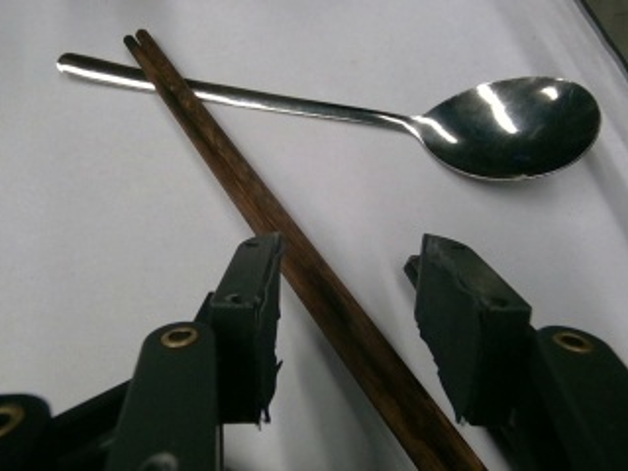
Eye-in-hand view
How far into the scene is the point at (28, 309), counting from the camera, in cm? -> Roughly 12.4 cm.
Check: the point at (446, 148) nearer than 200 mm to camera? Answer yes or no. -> Yes.
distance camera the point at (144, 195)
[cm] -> Roughly 13.7 cm.
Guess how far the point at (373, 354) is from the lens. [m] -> Roughly 0.111 m.
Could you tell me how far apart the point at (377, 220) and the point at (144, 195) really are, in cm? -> Roughly 7.5 cm.
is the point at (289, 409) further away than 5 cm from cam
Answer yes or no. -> Yes.
